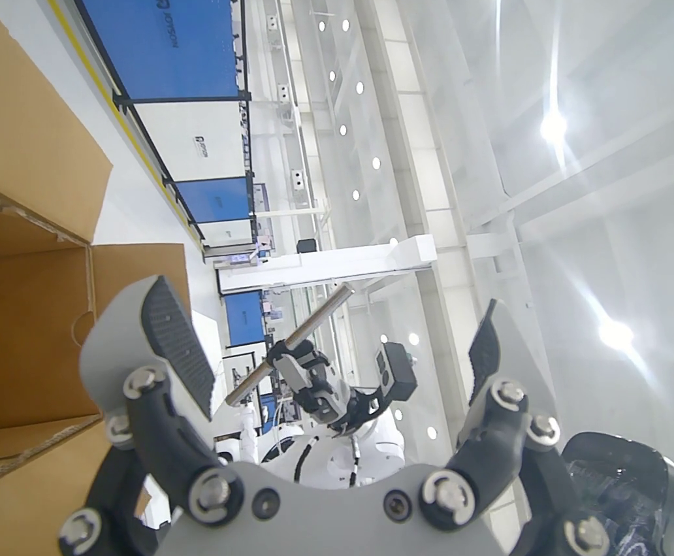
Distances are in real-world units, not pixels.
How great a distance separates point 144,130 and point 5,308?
3044 mm

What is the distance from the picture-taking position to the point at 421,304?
579.9 cm

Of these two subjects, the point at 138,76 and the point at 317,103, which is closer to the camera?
the point at 138,76

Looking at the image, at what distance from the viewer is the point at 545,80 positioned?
148.26 inches

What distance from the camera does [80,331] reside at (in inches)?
15.34

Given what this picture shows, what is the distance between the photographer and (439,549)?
54 mm

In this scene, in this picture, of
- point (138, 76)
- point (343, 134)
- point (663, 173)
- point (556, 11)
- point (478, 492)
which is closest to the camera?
point (478, 492)

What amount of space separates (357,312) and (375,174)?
317.0 centimetres

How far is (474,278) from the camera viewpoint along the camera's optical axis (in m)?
5.167

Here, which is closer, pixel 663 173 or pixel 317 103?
pixel 663 173

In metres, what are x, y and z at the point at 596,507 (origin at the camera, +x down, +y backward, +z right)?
(0.284, -0.356, 0.321)

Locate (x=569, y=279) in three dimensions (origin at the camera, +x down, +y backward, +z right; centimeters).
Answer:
(1.8, -394.3, 296.5)

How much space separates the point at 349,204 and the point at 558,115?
4.386 m

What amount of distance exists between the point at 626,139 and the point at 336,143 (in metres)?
5.767

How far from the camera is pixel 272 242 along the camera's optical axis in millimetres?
6836

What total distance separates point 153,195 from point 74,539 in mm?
3774

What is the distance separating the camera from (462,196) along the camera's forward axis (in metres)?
5.188

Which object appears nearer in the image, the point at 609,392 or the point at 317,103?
the point at 609,392

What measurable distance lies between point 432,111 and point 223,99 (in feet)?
13.571

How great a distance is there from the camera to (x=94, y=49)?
203.2 cm

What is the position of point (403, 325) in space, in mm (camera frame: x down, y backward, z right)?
(975, -6402, 1362)

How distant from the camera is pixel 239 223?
16.127ft

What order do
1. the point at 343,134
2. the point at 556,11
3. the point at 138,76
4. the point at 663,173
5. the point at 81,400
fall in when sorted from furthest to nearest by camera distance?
the point at 343,134 > the point at 556,11 > the point at 663,173 > the point at 138,76 > the point at 81,400
